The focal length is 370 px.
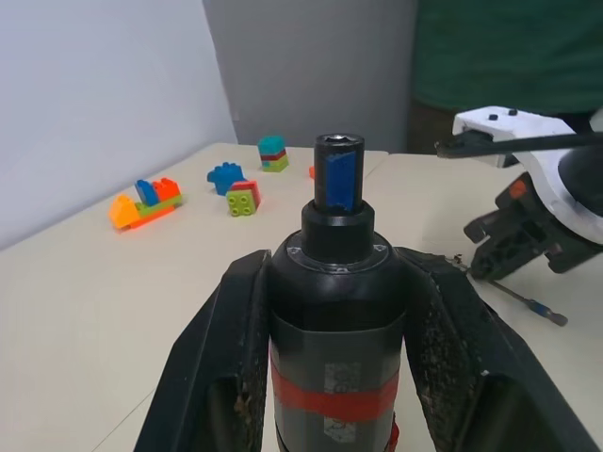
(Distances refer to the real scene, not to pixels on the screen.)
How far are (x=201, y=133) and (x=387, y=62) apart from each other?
446 mm

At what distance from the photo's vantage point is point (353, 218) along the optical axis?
0.079 meters

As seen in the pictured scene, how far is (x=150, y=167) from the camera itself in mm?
745

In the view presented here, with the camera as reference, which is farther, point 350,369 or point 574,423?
point 350,369

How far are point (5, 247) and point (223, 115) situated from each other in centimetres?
50.7

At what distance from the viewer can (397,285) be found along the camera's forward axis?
80 mm

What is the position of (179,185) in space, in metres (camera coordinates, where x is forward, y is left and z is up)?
(0.650, 0.215, 0.073)

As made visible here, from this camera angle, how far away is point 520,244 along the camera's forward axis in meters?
0.246

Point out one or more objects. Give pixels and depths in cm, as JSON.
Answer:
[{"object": "electric screwdriver", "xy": [335, 312], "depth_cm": 7.6}]

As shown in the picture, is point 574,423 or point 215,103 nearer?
point 574,423

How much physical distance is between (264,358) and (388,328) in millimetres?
27

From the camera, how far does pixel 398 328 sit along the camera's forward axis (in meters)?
0.082

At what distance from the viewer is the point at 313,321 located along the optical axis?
7.7 cm

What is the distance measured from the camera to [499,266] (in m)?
0.271

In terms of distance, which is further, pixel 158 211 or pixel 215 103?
pixel 215 103

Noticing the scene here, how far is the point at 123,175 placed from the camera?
0.707m

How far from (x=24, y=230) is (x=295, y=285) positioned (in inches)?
26.78

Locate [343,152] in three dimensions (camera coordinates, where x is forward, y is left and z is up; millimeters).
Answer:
(74, -8, 15)
